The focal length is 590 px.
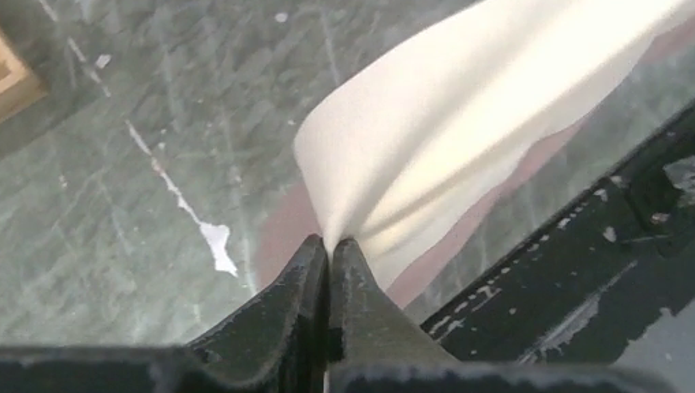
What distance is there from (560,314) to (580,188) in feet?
0.314

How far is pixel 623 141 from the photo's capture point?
456 millimetres

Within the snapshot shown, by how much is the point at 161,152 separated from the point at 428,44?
0.255 m

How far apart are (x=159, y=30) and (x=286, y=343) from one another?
0.321 m

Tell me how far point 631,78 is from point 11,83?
427 mm

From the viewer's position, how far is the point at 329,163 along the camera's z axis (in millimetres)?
135

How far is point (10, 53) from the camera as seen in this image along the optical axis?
0.954ft

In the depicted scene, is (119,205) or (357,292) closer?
(357,292)

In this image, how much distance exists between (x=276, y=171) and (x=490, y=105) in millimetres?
240

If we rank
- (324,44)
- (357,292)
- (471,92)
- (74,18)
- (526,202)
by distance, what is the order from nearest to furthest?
(357,292), (471,92), (74,18), (324,44), (526,202)

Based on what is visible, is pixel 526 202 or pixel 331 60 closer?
pixel 331 60

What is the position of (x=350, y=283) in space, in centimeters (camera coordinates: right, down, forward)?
(0.1, 1.6, 10.8)

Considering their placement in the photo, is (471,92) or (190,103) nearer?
(471,92)

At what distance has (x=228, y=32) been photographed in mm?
370

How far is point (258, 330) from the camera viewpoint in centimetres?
8.7

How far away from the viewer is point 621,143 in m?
0.456

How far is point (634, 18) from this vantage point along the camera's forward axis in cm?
17.3

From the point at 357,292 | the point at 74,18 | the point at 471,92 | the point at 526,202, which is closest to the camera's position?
the point at 357,292

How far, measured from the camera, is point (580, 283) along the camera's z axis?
44.4cm

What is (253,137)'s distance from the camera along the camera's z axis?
37.5 centimetres

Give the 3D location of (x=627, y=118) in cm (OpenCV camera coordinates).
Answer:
(22.1, -6.2, 45.7)

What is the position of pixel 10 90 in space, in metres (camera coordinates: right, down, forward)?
(-0.169, -0.053, 0.295)

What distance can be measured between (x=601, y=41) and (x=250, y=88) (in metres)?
0.247
